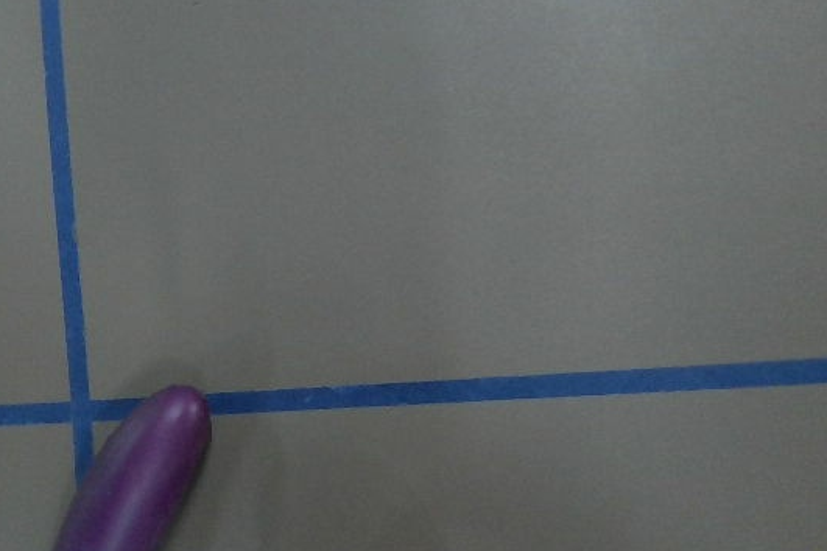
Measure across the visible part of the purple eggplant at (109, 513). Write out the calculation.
Real span ≈ 4.0 cm
Edges: (75, 500), (164, 535)
Span in the image = √((164 - 75)² + (535 - 500)²) = 96 px
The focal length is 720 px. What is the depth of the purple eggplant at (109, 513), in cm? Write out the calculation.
Depth = focal length · real span / span in the image = 720 · 4.0 / 96 = 30.0 cm
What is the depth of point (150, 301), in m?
0.33
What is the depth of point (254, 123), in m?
0.33
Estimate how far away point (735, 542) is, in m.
0.29
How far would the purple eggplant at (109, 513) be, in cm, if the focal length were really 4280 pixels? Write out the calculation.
Depth = focal length · real span / span in the image = 4280 · 4.0 / 96 = 178.3 cm
